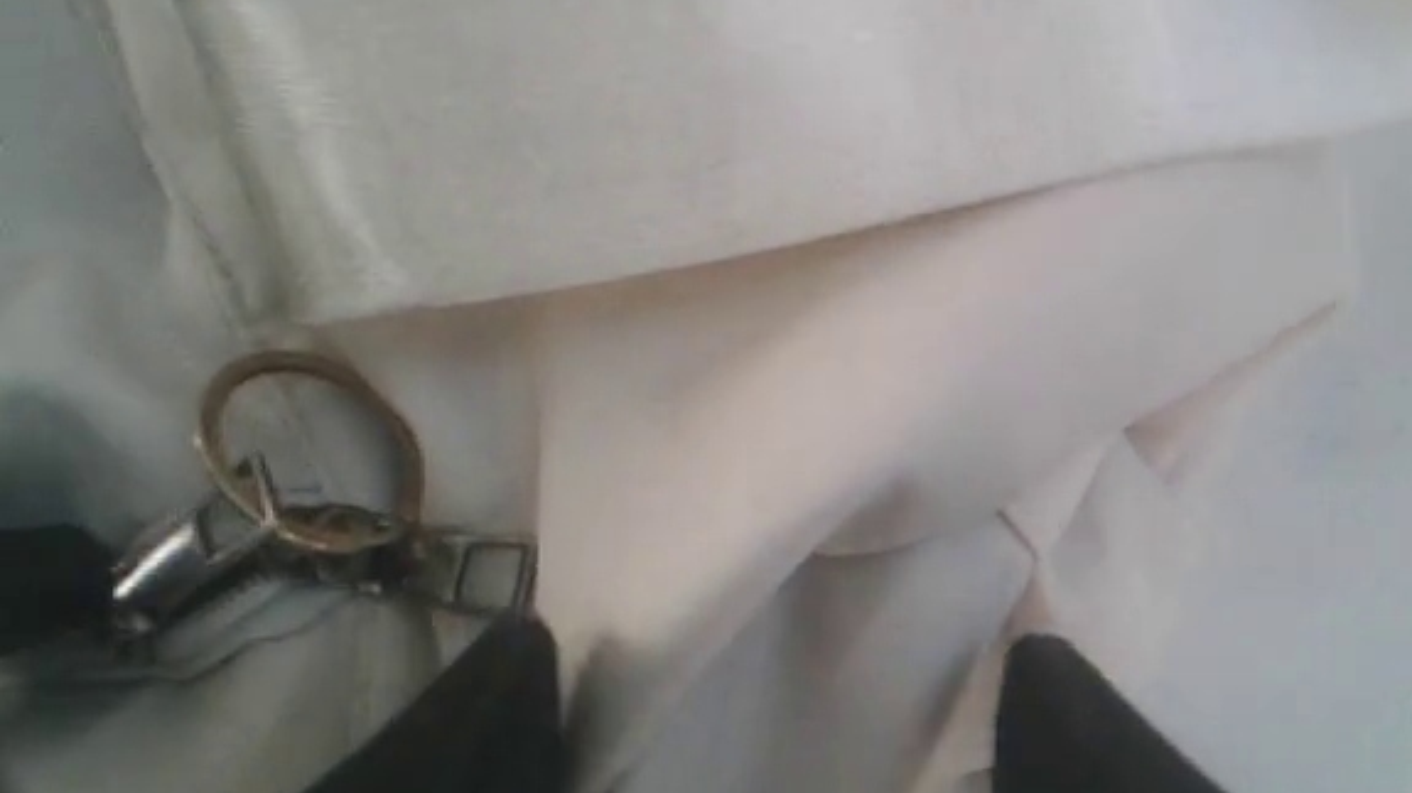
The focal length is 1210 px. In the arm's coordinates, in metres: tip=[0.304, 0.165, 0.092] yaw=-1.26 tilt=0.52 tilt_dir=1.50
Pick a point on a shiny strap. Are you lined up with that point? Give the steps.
Shiny strap: pixel (740, 82)
Going straight down, the gripper lands at: (800, 700)
Offset right in the image: about -0.008 m
Offset up in the image: about 0.061 m
Image right, in the arm's axes = (cos(yaw), sin(yaw)) = (cos(-1.26), sin(-1.26)) = (0.306, -0.952)
Image up, in the arm's axes = (-sin(yaw), cos(yaw)) = (0.952, 0.306)
Move = offset right * image right + offset up * image up = -0.008 * (0.306, -0.952) + 0.061 * (0.952, 0.306) = (0.056, 0.026) m
Goal = tip + move = (0.304, 0.165) + (0.056, 0.026) = (0.360, 0.191) m
Distance to move = sqrt(0.056^2 + 0.026^2) = 0.062 m
Lined up (within 0.02 m)? 0.062 >= 0.02, so no
